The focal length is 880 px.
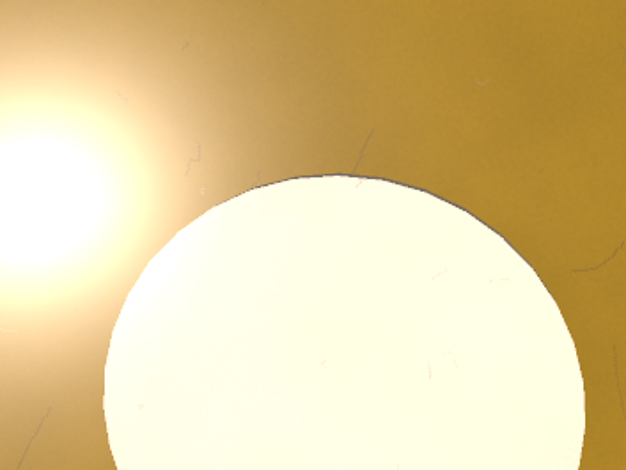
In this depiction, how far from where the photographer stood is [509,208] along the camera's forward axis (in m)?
0.174

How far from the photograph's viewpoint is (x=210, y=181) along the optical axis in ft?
0.597

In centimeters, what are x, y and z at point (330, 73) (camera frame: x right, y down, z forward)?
(0.4, -3.2, 17.4)

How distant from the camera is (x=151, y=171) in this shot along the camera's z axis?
0.183 meters

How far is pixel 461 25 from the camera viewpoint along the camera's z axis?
168 mm

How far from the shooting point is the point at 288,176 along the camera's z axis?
17.9 cm

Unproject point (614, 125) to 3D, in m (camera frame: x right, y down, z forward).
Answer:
(0.059, -0.021, 0.167)

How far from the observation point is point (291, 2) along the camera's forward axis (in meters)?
0.172

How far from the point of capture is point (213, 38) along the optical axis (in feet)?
0.577

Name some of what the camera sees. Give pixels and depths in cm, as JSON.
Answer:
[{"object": "coaster", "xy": [344, 403], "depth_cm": 18.3}]

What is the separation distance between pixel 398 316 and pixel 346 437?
29 millimetres

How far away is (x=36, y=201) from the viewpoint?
189 millimetres
